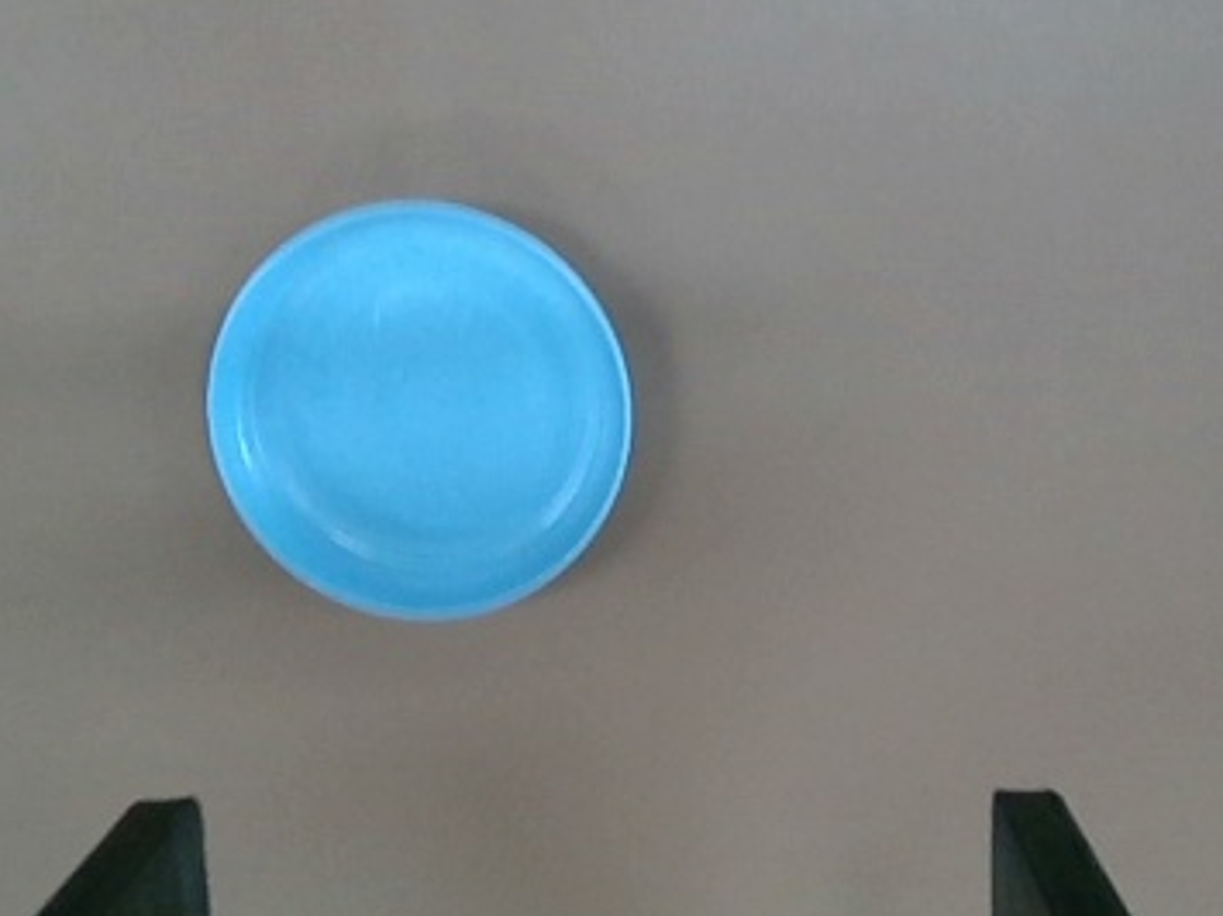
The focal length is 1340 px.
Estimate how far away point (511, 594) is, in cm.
63.3
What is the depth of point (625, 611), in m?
0.661
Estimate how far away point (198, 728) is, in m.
0.678
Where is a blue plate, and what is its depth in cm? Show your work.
Position in the image: (422, 411)
Edge pixels: (208, 409), (632, 409)
Size in the image = 632 - 208 = 424 px
Real size ≈ 19.8 cm
Distance from the camera = focal length × real size / size in the image = 1340 × 19.8 / 424 = 62.6 cm
